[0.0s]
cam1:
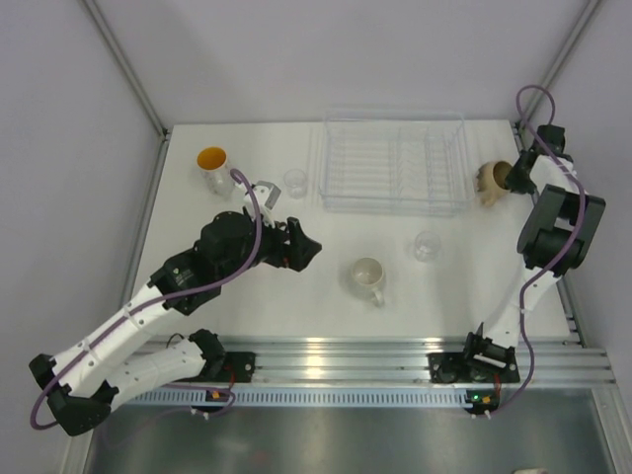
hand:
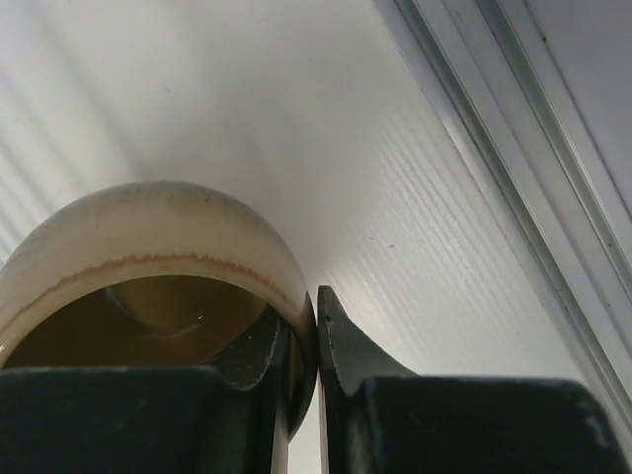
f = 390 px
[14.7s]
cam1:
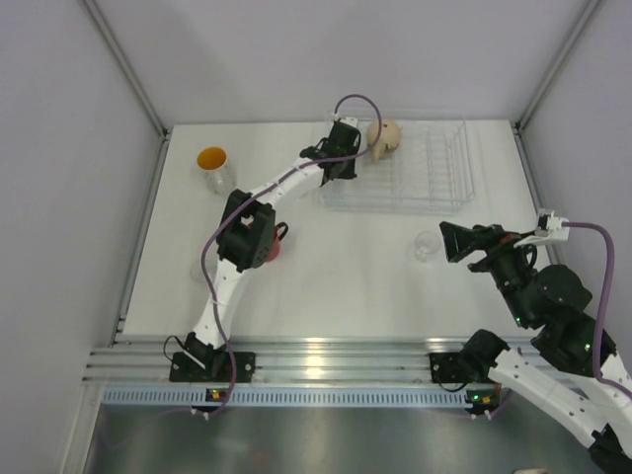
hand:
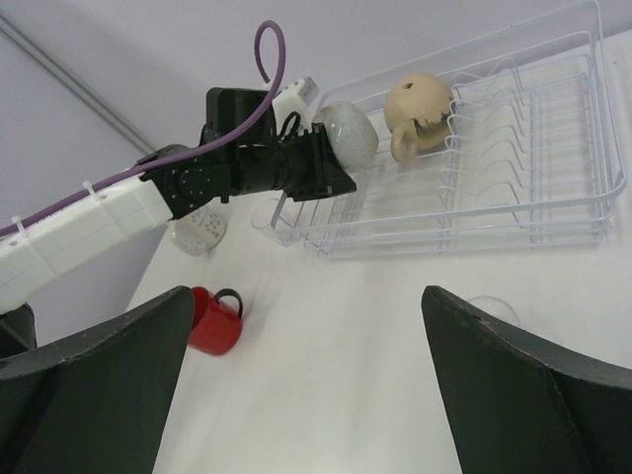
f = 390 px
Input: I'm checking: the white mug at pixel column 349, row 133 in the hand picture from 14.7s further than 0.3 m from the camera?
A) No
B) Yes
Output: B) Yes
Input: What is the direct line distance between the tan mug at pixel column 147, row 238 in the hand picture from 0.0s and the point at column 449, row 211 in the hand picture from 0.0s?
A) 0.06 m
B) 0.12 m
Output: B) 0.12 m
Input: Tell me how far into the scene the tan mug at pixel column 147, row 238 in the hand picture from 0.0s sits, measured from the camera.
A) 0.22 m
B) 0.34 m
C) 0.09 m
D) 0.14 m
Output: C) 0.09 m
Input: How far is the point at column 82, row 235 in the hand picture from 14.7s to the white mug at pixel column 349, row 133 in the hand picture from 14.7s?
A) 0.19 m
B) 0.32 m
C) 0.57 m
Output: B) 0.32 m
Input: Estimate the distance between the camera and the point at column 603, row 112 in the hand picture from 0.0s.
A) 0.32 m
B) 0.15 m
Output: B) 0.15 m
